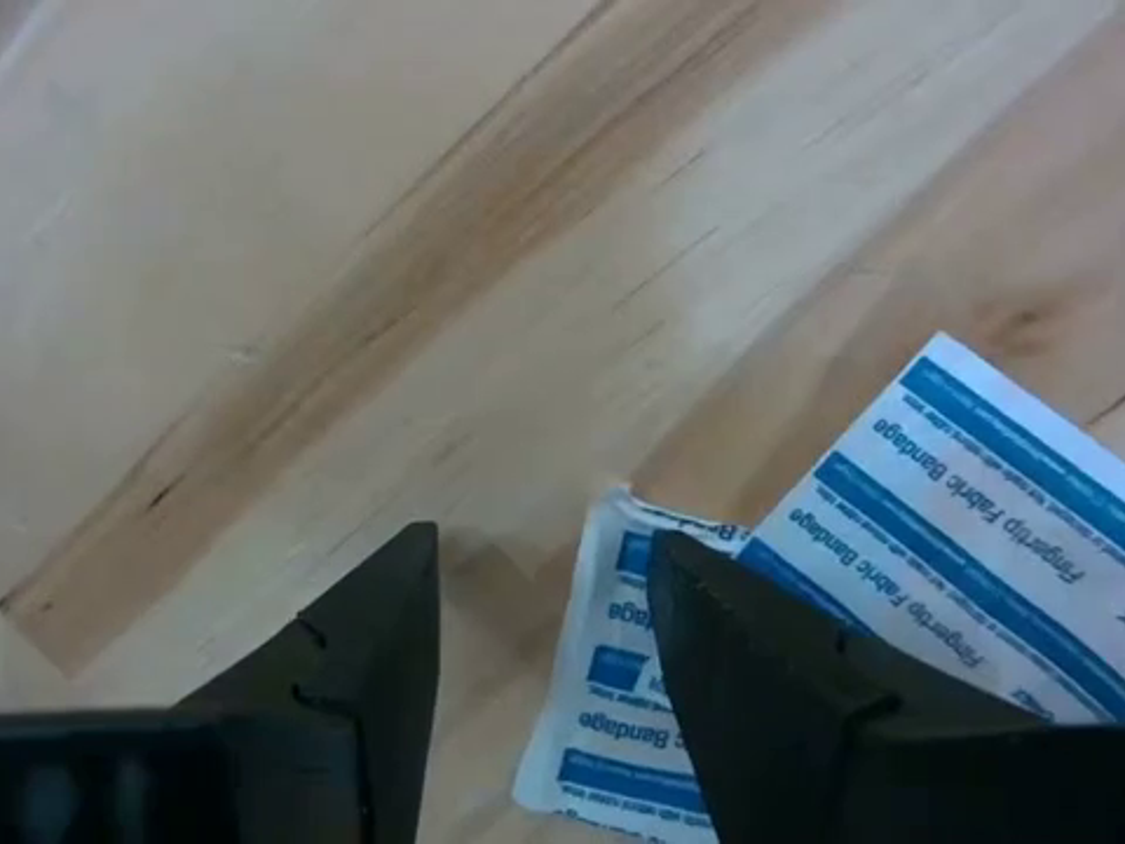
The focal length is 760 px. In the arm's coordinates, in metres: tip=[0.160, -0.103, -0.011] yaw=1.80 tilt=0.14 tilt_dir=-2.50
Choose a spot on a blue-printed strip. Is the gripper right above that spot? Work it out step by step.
Blue-printed strip: at (997, 599)
Spot straight below the gripper: (555, 561)
Gap right in the picture ≈ 0.055 m
Gap up in the picture ≈ 0.002 m
Picture right, in the arm's axes = (cos(yaw), sin(yaw)) = (cos(1.80), sin(1.80)) = (-0.227, 0.974)
Picture up, in the arm's axes = (-sin(yaw), cos(yaw)) = (-0.974, -0.227)
Move = gap right · picture right + gap up · picture up = 0.055 · (-0.227, 0.974) + 0.002 · (-0.974, -0.227) = (-0.014, 0.053) m
Goal = tip + move = (0.160, -0.103) + (-0.014, 0.053) = (0.146, -0.050) m
Distance to move = √((-0.014)² + 0.053²) = 0.055 m
Lined up (within 0.02 m)? 0.055 ≥ 0.02, so no
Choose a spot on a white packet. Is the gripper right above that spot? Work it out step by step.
White packet: at (605, 774)
Spot straight below the gripper: (555, 561)
Gap right in the picture ≈ 0.008 m
Gap up in the picture ≈ -0.031 m
Picture right, in the arm's axes = (cos(yaw), sin(yaw)) = (cos(1.80), sin(1.80)) = (-0.227, 0.974)
Picture up, in the arm's axes = (-sin(yaw), cos(yaw)) = (-0.974, -0.227)
Move = gap right · picture right + gap up · picture up = 0.008 · (-0.227, 0.974) + (-0.031) · (-0.974, -0.227) = (0.028, 0.015) m
Goal = tip + move = (0.160, -0.103) + (0.028, 0.015) = (0.188, -0.088) m
Distance to move = √(0.028² + 0.015²) = 0.032 m
Lined up (within 0.02 m)? 0.032 ≥ 0.02, so no
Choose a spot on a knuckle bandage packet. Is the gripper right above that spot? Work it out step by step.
Knuckle bandage packet: at (971, 535)
Spot straight below the gripper: (555, 561)
Gap right in the picture ≈ 0.051 m
Gap up in the picture ≈ 0.009 m
Picture right, in the arm's axes = (cos(yaw), sin(yaw)) = (cos(1.80), sin(1.80)) = (-0.227, 0.974)
Picture up, in the arm's axes = (-sin(yaw), cos(yaw)) = (-0.974, -0.227)
Move = gap right · picture right + gap up · picture up = 0.051 · (-0.227, 0.974) + 0.009 · (-0.974, -0.227) = (-0.020, 0.048) m
Goal = tip + move = (0.160, -0.103) + (-0.020, 0.048) = (0.140, -0.055) m
Distance to move = √((-0.020)² + 0.048²) = 0.052 m
Lined up (within 0.02 m)? 0.052 ≥ 0.02, so no
